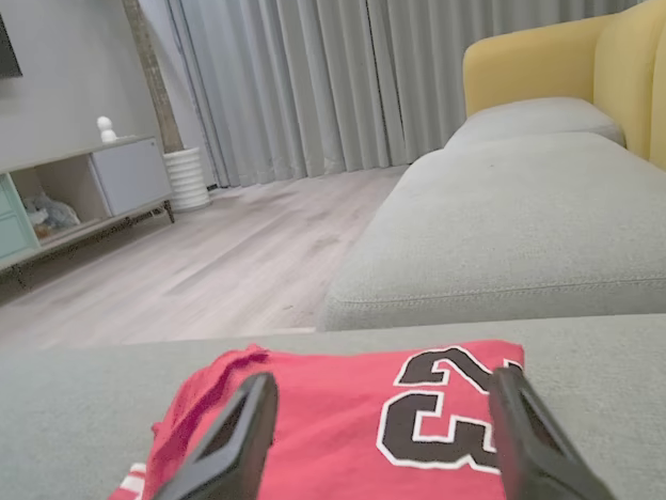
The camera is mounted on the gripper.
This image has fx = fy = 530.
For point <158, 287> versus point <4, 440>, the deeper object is point <158, 287>.
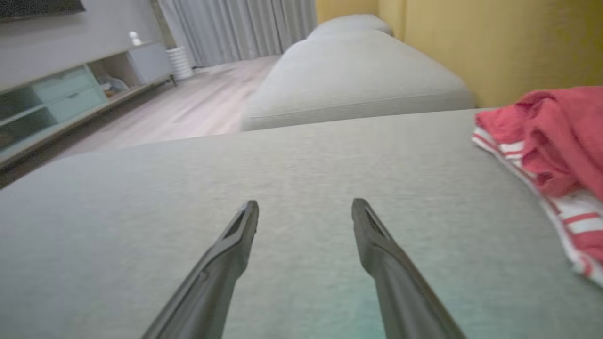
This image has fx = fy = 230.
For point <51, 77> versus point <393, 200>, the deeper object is point <51, 77>.
